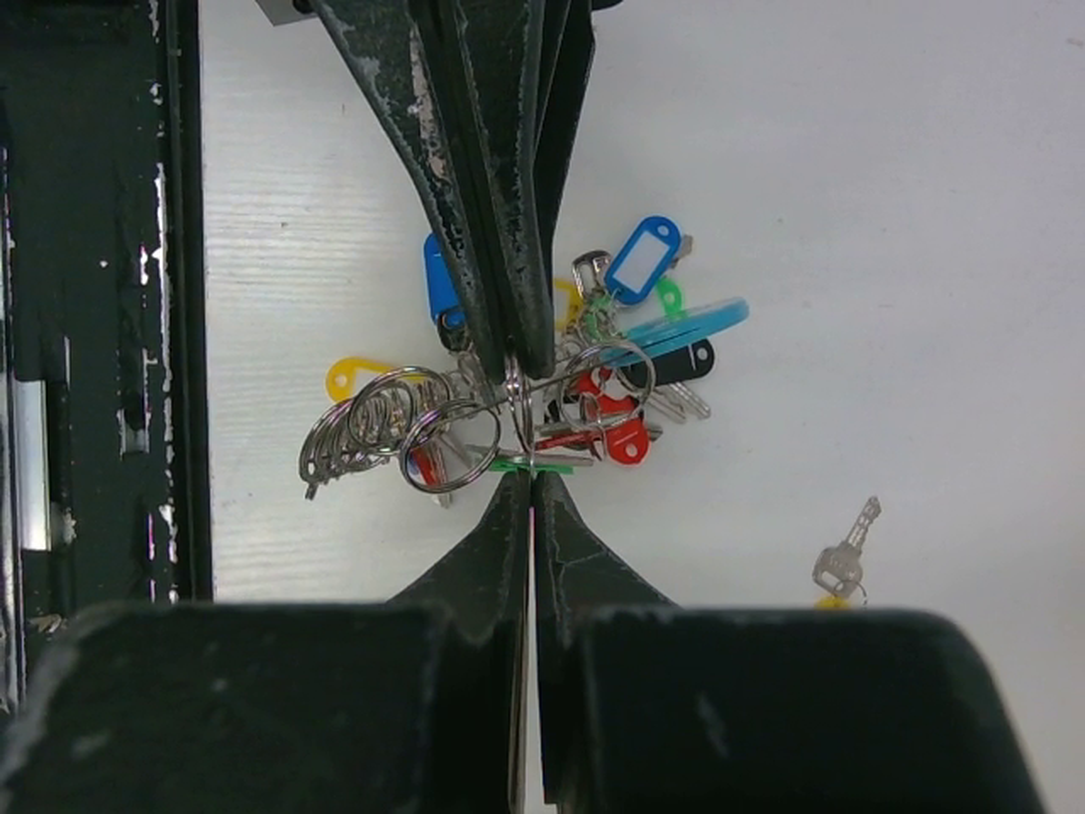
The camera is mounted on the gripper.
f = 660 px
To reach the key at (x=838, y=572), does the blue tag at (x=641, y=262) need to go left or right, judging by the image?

right

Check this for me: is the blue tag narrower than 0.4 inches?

no

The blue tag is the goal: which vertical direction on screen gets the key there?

up

